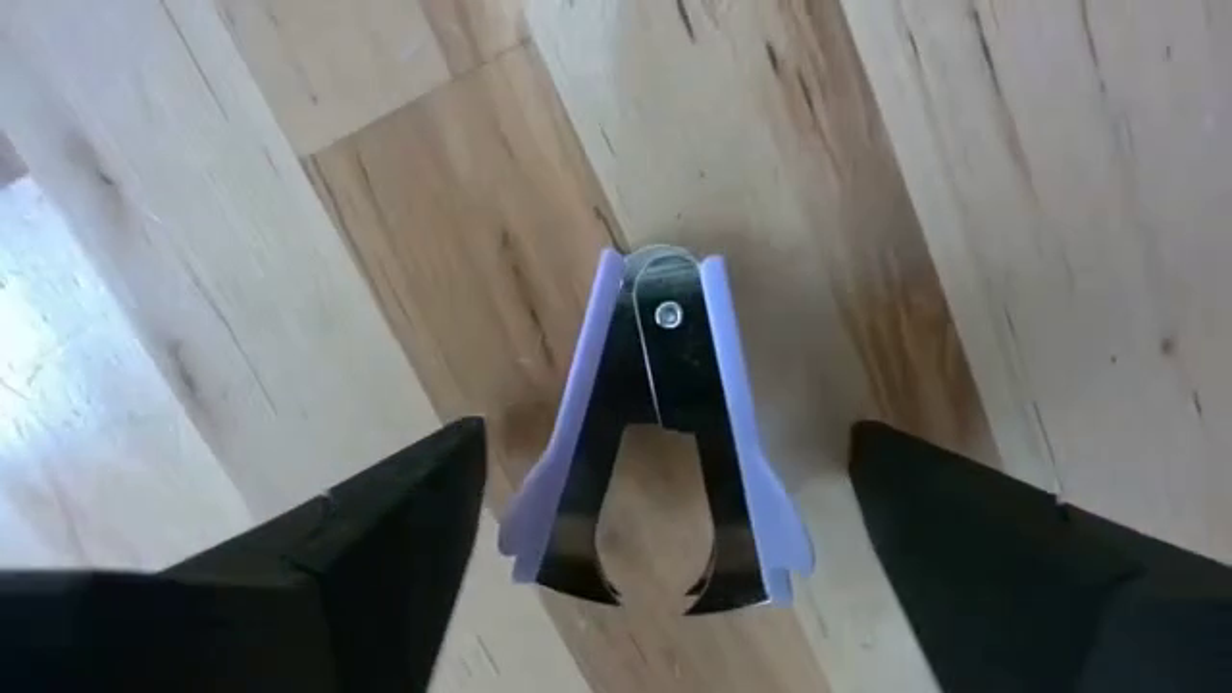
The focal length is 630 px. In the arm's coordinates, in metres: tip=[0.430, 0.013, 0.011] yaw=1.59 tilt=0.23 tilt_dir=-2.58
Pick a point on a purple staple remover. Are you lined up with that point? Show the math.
Purple staple remover: pixel (657, 372)
Spot straight below the gripper: (677, 459)
Gap right in the image ≈ -0.003 m
Gap up in the image ≈ 0.019 m
Image right, in the arm's axes = (cos(yaw), sin(yaw)) = (cos(1.59), sin(1.59)) = (-0.019, 1.000)
Image up, in the arm's axes = (-sin(yaw), cos(yaw)) = (-1.000, -0.019)
Move = gap right × image right + gap up × image up = -0.003 × (-0.019, 1.000) + 0.019 × (-1.000, -0.019) = (-0.019, -0.003) m
Goal = tip + move = (0.430, 0.013) + (-0.019, -0.003) = (0.411, 0.010) m
Length of the move = √((-0.019)² + (-0.003)²) = 0.019 m
Lined up (within 0.02 m)? 0.019 < 0.02, so yes
